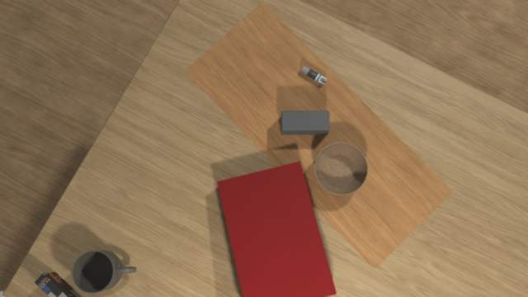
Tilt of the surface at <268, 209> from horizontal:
8°
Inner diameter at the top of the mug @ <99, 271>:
2.7 inches
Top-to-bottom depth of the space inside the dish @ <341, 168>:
1.4 inches
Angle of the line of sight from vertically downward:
10°
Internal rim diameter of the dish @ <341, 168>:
3.7 inches
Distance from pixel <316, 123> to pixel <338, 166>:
3.7 inches
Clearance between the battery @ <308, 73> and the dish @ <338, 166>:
4.8 inches
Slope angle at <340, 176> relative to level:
0°
